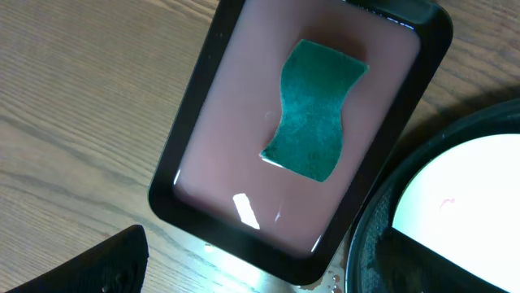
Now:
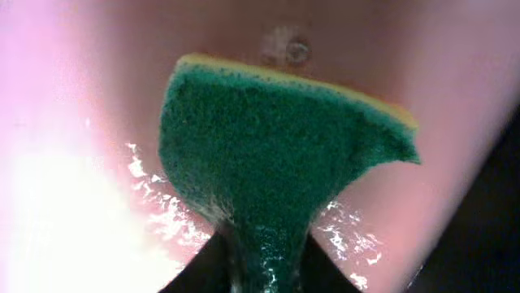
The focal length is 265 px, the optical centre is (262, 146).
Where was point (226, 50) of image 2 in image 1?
[309, 36]
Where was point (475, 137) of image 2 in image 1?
[393, 80]
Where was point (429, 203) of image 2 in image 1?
[377, 107]
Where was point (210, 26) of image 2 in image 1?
[306, 29]
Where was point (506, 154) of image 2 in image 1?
[405, 87]
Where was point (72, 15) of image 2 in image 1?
[268, 22]
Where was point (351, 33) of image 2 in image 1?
[348, 37]
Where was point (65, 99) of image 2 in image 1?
[256, 45]
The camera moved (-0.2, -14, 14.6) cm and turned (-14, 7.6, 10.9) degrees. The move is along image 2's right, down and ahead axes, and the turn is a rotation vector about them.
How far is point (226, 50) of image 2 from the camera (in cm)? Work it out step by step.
In image 1: (309, 36)
Lens distortion: small
Without the rotation = (309, 36) rotated by (14, -7.6, -10.9) degrees = (246, -53)
Parallax in y = -53 - 50 = -103 px
Pixels from centre = -53 - 146 = -199 px
Depth = (focal length * move down - pixels from centre * move ahead) / parallax = (265 * (-14) - (-199) * 14.6) / (-103) = (-3710 - (-2905.4)) / (-103) = -804.6 / (-103) = 7.8 cm
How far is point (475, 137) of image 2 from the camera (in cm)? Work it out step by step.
In image 1: (393, 80)
Lens distortion: small
Without the rotation = (393, 80) rotated by (14, -7.6, -10.9) degrees = (341, -11)
Parallax in y = -11 - 137 = -148 px
Pixels from centre = -11 - 146 = -157 px
Depth = (focal length * move down - pixels from centre * move ahead) / parallax = (265 * (-14) - (-157) * 14.6) / (-148) = (-3710 - (-2292.2)) / (-148) = -1417.8 / (-148) = 9.6 cm
